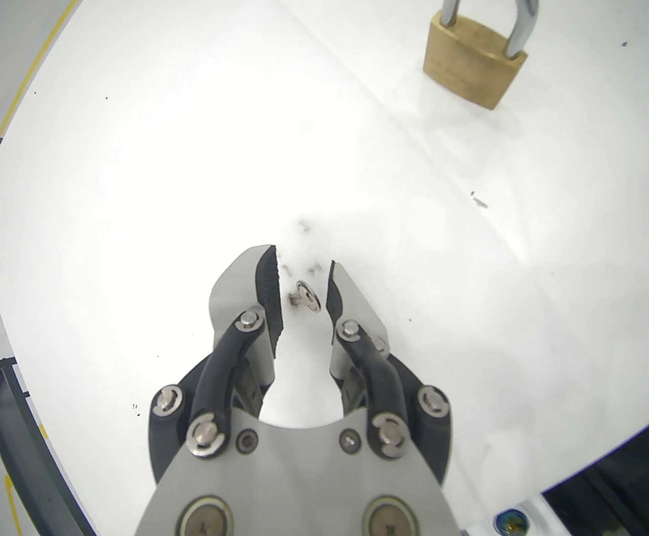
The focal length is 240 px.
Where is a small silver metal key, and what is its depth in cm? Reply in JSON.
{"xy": [307, 296], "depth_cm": 14.0}
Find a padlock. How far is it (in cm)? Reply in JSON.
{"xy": [470, 63], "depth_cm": 10.5}
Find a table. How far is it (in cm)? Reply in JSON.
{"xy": [127, 151], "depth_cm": 19.7}
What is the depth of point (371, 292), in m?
0.136
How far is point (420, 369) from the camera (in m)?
0.129
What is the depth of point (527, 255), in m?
0.116
